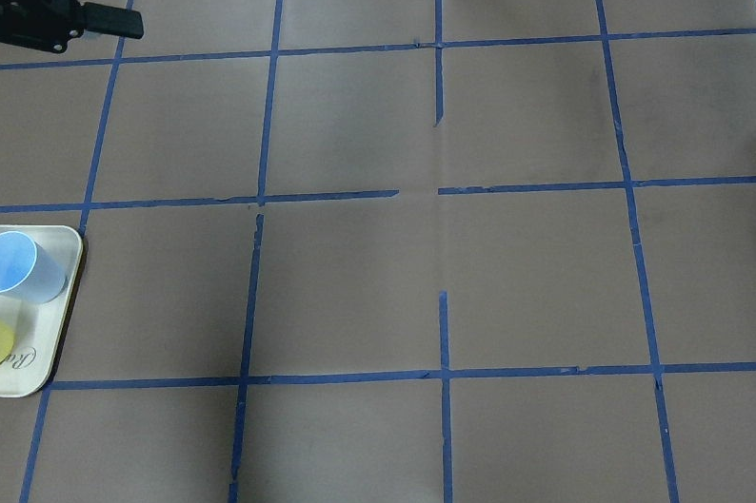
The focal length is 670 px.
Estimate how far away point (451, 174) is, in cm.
89.5
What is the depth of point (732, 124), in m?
0.901
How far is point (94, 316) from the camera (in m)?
0.837
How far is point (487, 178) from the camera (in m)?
0.890
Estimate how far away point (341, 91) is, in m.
0.955
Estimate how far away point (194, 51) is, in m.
1.000
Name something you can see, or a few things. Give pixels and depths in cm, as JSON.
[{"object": "blue cup near tray corner", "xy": [9, 262], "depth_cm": 83.1}]
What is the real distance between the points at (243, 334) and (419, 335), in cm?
21.8
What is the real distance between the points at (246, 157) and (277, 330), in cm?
25.1
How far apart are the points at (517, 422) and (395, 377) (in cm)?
15.0
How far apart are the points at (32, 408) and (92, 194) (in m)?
0.281
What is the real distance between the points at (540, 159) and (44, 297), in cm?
66.0
